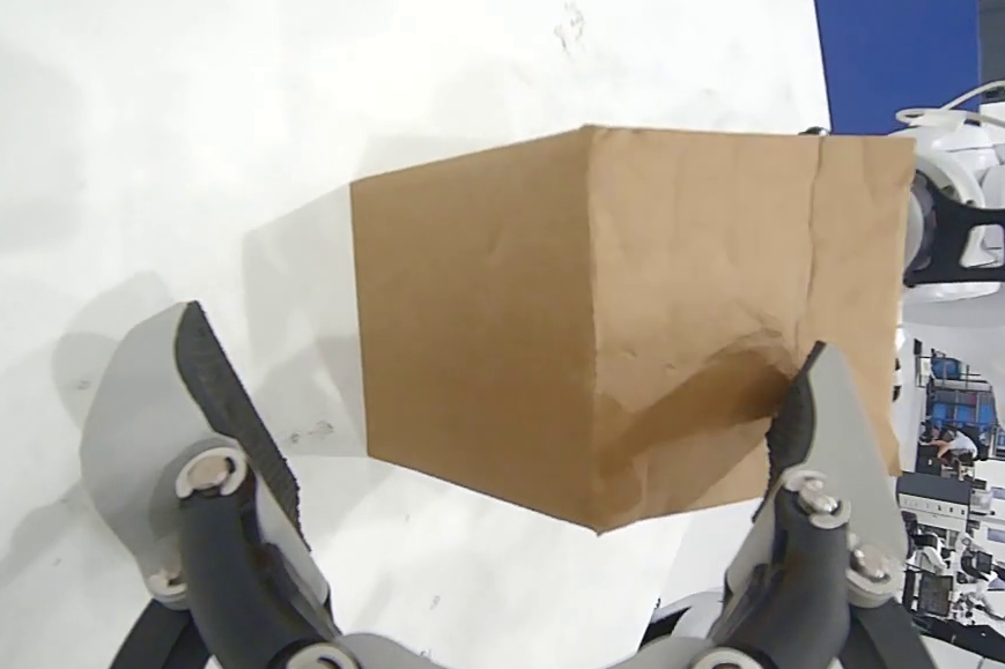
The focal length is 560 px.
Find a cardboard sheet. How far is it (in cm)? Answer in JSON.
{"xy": [590, 318], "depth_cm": 10.3}
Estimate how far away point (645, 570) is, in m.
0.308
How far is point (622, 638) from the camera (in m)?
0.293
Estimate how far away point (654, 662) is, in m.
0.061
